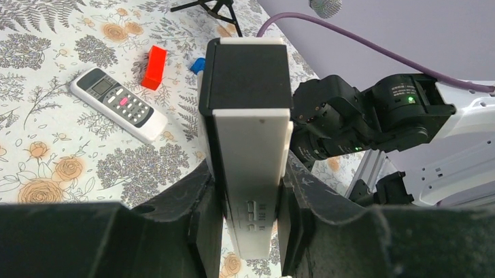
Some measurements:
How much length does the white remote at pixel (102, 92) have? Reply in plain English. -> Based on the photo, the length of the white remote at pixel (102, 92) is estimated at 13.3 cm.
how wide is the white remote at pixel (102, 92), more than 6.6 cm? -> No.
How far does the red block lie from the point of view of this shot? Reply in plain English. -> The red block is at a depth of 48.6 cm.
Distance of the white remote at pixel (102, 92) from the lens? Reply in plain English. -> The range from the camera to the white remote at pixel (102, 92) is 40.5 cm.
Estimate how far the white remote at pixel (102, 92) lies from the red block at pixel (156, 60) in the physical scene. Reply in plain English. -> From the red block at pixel (156, 60) to the white remote at pixel (102, 92) it is 11.2 cm.
